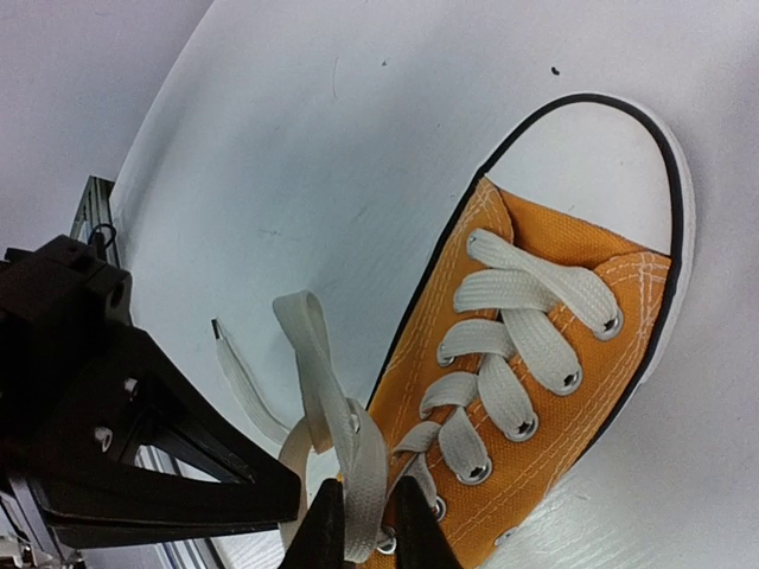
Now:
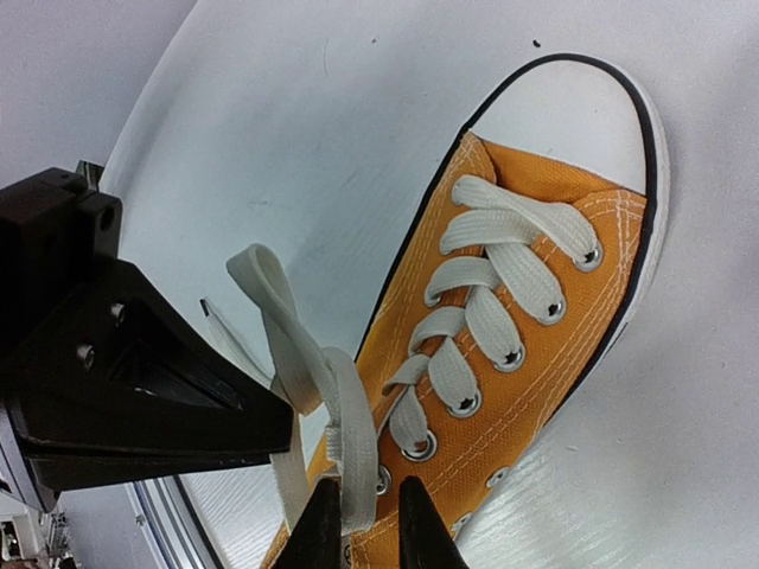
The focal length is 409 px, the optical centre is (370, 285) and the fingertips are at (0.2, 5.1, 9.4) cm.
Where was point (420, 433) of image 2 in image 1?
[429, 499]
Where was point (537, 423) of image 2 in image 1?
[547, 487]
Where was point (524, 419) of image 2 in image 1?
[534, 484]
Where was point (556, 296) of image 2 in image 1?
[573, 367]
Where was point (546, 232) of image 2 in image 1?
[564, 301]
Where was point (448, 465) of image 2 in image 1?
[457, 528]
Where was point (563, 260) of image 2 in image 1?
[582, 330]
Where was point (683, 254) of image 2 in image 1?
[703, 304]
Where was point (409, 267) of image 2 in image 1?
[422, 320]
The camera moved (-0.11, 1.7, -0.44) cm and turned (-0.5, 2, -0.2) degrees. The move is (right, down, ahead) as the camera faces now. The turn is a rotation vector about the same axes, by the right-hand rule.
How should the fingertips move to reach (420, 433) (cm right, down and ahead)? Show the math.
Same point in image 1: (429, 499)
Lens distortion: too large to triangulate
Depth ≈ 10.4 cm
Right of the camera ≈ 1.3 cm
Down from the camera ≈ 4.0 cm
Offset = (right, down, depth) − fingertips = (1.3, 4.0, 10.4) − (0.2, 5.1, 9.4) = (1.1, -1.1, 1.0) cm
If I closed now, would that point be between the fingertips? maybe
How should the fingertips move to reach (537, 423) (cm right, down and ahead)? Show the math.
Same point in image 1: (547, 487)
Lens distortion: too large to triangulate
Depth ≈ 10.5 cm
Right of the camera ≈ 4.7 cm
Down from the camera ≈ 3.9 cm
Offset = (right, down, depth) − fingertips = (4.7, 3.9, 10.5) − (0.2, 5.1, 9.4) = (4.5, -1.2, 1.1) cm
If I closed now, would that point be between the fingertips? no
